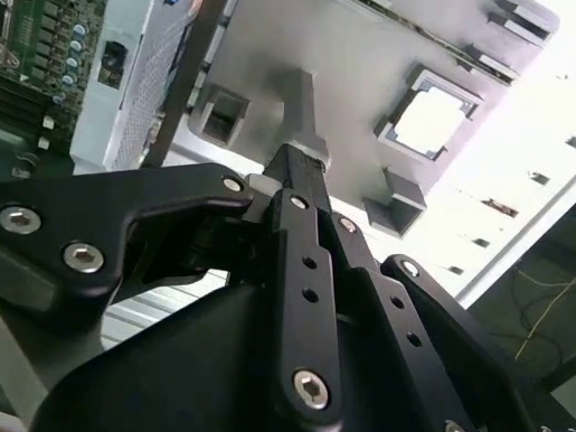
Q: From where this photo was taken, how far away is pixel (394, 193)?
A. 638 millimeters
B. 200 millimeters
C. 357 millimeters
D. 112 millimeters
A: C. 357 millimeters
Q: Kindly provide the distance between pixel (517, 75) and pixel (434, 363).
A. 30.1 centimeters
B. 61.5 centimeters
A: A. 30.1 centimeters
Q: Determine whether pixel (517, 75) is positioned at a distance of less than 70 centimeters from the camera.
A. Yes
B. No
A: A. Yes
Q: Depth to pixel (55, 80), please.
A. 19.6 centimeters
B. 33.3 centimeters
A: B. 33.3 centimeters
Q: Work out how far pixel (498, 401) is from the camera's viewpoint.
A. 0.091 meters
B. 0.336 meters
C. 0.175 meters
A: A. 0.091 meters
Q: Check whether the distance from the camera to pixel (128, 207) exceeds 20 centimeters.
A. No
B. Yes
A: A. No
